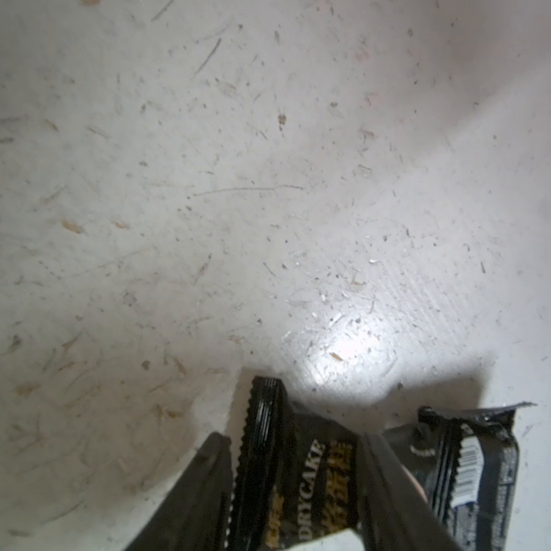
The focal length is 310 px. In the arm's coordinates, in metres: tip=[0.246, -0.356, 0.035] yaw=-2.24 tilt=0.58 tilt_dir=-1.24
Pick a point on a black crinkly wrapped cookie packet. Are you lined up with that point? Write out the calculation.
Black crinkly wrapped cookie packet: at (300, 477)
Going straight down, the gripper lands at: (289, 437)
Error right in the picture ≈ 0.002 m
Error up in the picture ≈ -0.011 m
Picture right, in the arm's axes = (cos(yaw), sin(yaw)) = (cos(-2.24), sin(-2.24)) = (-0.620, -0.784)
Picture up, in the arm's axes = (-sin(yaw), cos(yaw)) = (0.784, -0.620)
Move = error right × picture right + error up × picture up = 0.002 × (-0.620, -0.784) + (-0.011) × (0.784, -0.620) = (-0.010, 0.005) m
New position = tip + move = (0.246, -0.356) + (-0.010, 0.005) = (0.236, -0.351) m
Distance to move = √((-0.010)² + 0.005²) = 0.011 m
Lined up (within 0.02 m)? 0.011 < 0.02, so yes
